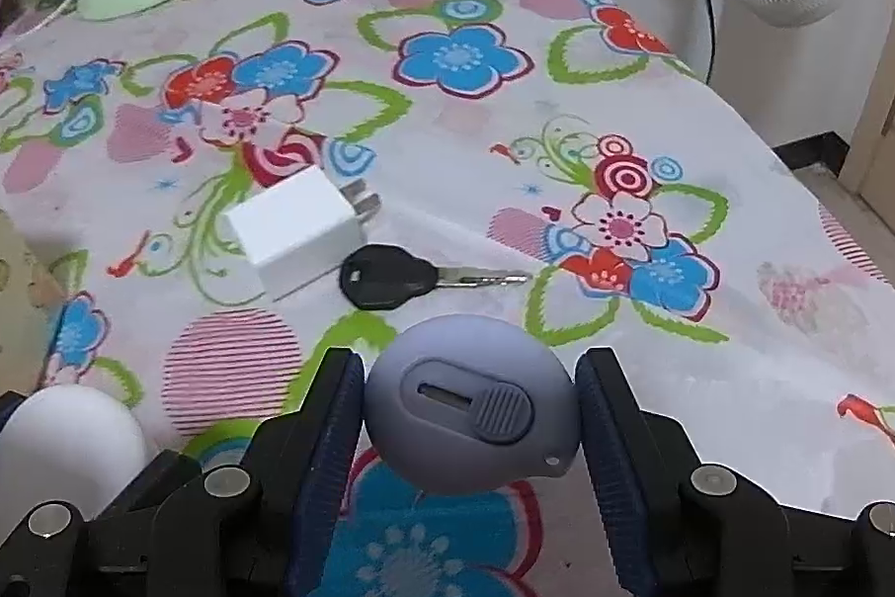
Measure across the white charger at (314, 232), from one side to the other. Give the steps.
Actual size ≈ 4.3 cm
Edges: (286, 179), (334, 271)
Apparent size = sqrt((334 - 286)^2 + (271 - 179)^2) = 104 px
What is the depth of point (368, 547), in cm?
16.5
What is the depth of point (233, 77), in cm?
36.0
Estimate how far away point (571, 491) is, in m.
0.174
